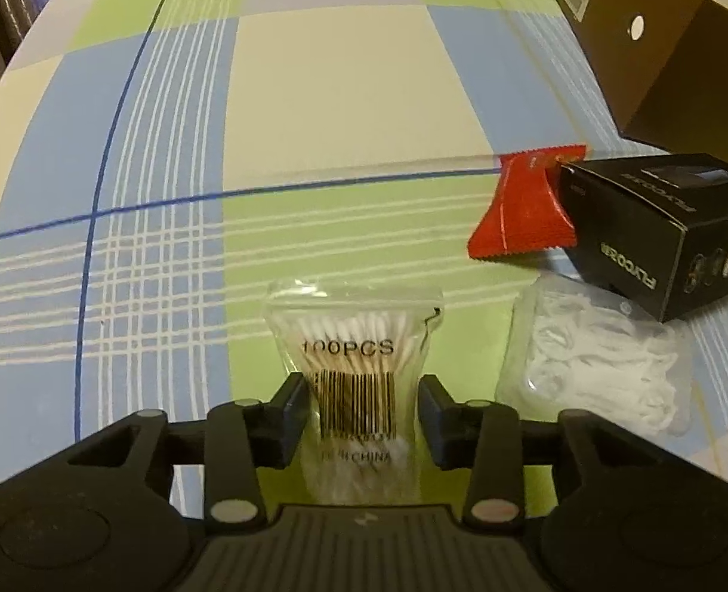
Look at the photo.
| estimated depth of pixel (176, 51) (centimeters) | 25.8 |
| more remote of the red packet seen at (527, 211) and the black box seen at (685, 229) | red packet |
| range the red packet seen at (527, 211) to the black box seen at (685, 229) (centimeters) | 7.2 |
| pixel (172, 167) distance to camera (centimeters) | 21.5 |
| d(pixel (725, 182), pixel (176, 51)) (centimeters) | 34.8 |
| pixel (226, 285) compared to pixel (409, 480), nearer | pixel (409, 480) |
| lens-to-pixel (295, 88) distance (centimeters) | 24.5 |
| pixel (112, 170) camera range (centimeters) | 21.2 |
